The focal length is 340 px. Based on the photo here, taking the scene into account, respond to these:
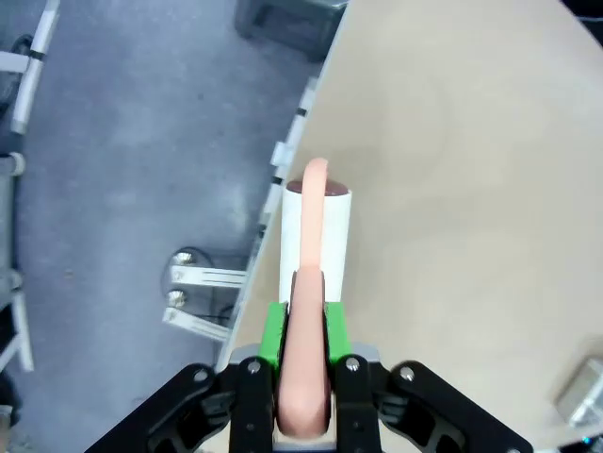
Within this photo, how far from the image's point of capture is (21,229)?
1044 mm

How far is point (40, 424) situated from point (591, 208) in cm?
245.2

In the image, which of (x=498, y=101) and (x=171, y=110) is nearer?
(x=498, y=101)

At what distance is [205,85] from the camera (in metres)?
1.002

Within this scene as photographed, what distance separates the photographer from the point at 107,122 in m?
0.987

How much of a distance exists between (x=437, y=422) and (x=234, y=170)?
1.082 m

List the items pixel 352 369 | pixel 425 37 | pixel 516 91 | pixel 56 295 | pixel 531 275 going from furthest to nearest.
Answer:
pixel 56 295 > pixel 531 275 > pixel 516 91 > pixel 425 37 > pixel 352 369

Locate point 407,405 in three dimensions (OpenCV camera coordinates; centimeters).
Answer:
(3.4, 5.5, 9.7)

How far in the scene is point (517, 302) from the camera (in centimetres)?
31.2

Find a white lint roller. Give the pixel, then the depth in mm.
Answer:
[317, 231], 174 mm

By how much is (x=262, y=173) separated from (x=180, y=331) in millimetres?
696

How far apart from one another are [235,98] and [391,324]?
0.941m

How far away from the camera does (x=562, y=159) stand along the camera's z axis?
0.878 feet

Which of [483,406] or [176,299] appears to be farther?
[176,299]

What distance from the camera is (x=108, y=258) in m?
1.131

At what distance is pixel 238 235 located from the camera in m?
1.174

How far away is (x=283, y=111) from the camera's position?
1.065m

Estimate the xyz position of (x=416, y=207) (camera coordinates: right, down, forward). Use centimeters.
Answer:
(9.3, -2.0, 26.2)
